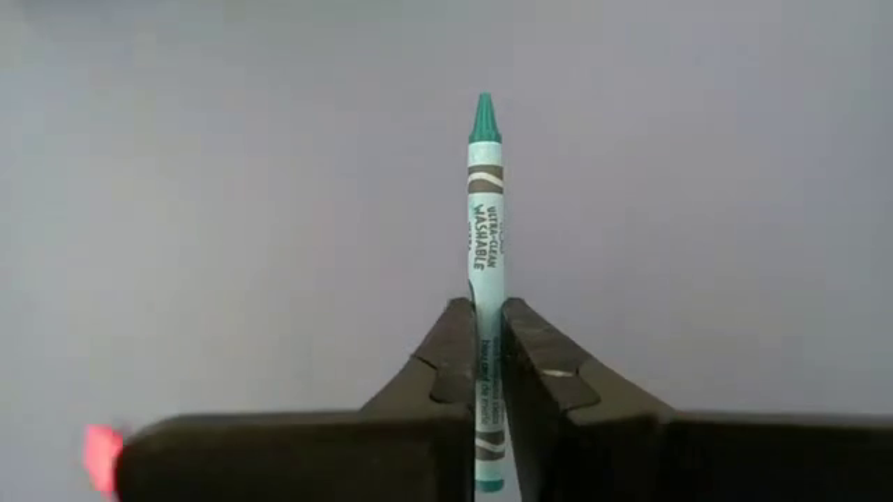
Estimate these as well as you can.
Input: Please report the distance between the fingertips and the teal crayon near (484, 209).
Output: 2.8 cm
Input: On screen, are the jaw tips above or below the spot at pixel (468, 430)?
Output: above
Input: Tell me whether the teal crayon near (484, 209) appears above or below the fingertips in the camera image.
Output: above
